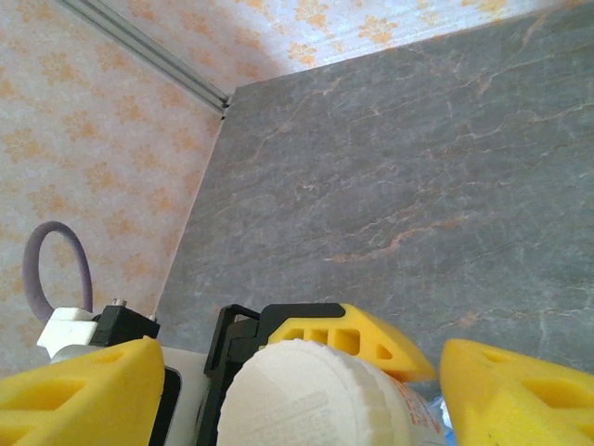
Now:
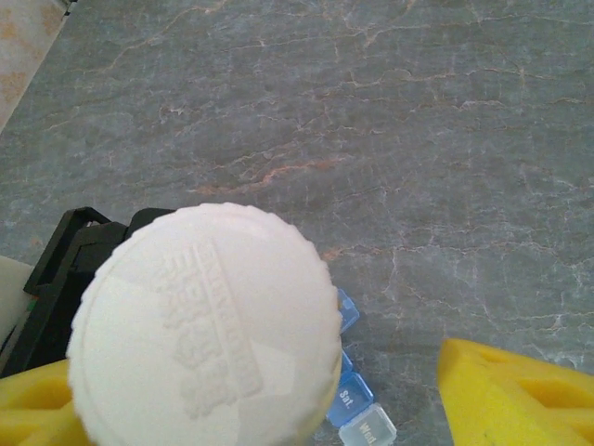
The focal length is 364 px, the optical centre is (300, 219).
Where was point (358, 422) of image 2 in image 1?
out of view
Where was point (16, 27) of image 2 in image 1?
[191, 138]
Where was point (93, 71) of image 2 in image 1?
[243, 162]
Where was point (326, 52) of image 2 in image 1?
[438, 108]
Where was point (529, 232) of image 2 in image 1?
out of view
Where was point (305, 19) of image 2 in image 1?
[414, 80]
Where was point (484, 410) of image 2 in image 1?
on the gripper
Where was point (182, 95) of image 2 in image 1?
[312, 172]
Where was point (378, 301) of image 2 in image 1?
hidden
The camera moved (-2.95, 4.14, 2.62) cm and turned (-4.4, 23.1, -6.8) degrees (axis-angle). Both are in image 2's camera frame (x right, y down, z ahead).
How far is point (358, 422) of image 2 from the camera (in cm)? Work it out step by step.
Match in image 1: out of view, so can't triangulate
Depth ~ 28.7 cm
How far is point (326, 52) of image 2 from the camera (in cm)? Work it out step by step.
Match in image 1: (438, 108)
Lens distortion: small
Corrected for the turn = (438, 108) rotated by (4.4, -23.1, 6.8) degrees = (300, 94)
Disparity in y = 94 - 52 = 42 px
Pixels from centre = 94 - 219 = -125 px
Depth = (focal length * move down - pixels from centre * move ahead) / disparity = (364 * 4.14 - (-125) * 2.62) / 42 = (1506.96 - (-327.5)) / 42 = 1834.46 / 42 = 43.7 cm
